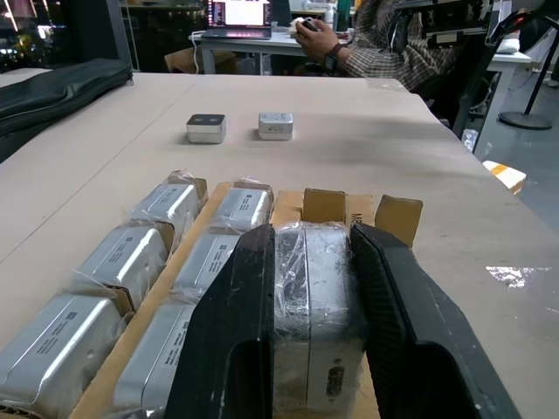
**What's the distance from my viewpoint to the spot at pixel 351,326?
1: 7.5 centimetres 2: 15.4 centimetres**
1

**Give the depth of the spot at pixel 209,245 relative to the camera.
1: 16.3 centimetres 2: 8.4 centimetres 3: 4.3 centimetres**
1

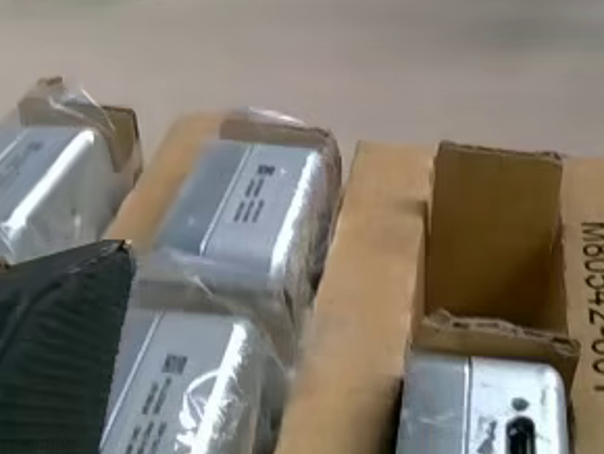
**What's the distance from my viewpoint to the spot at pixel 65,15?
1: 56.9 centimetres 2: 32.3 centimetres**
2

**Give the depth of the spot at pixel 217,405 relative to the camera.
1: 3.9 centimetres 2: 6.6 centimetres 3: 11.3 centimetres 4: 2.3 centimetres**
3

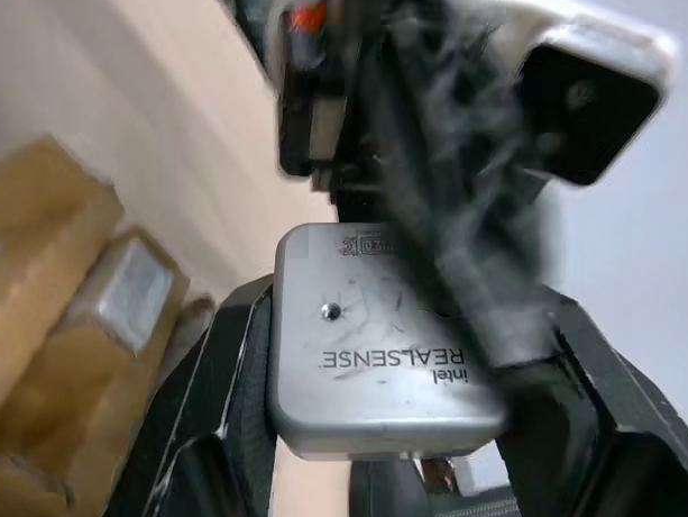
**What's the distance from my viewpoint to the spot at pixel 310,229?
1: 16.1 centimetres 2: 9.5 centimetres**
2

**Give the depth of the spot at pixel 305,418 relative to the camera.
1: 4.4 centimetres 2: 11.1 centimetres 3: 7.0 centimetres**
3

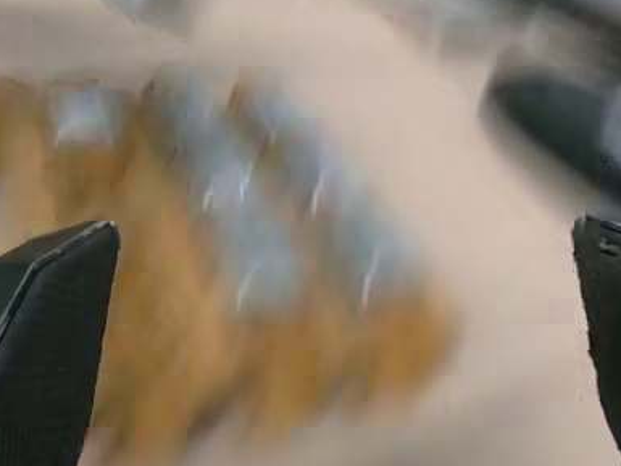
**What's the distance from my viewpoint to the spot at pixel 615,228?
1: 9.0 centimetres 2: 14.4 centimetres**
1

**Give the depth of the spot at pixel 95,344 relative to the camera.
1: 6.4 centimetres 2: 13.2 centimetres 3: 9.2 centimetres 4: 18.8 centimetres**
3

